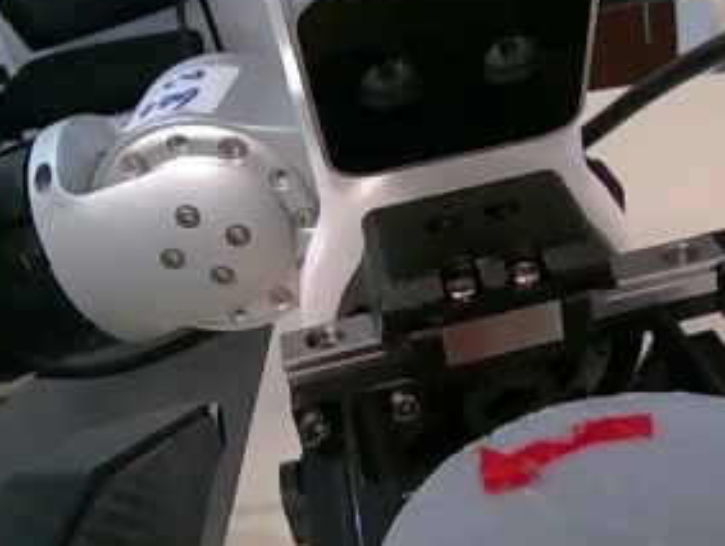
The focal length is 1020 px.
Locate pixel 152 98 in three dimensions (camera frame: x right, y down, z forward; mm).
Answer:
(-50, -41, 256)

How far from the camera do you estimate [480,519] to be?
85mm

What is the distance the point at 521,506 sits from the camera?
0.084 metres

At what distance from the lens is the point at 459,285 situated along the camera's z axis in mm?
151

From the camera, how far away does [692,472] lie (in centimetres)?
8.4

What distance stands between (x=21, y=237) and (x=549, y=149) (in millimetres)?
136

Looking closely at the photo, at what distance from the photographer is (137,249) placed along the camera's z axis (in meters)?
0.241

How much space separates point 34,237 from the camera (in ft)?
0.808

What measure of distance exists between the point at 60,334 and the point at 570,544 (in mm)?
201

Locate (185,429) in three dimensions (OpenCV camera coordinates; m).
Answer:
(-0.015, 0.014, 0.091)

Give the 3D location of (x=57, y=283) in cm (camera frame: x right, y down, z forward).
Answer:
(-7.1, 0.3, 24.9)

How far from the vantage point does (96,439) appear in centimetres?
8.6

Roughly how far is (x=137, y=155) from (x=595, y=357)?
4.85 inches

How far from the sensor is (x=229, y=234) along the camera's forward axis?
23.9 cm

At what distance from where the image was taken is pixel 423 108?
0.154m
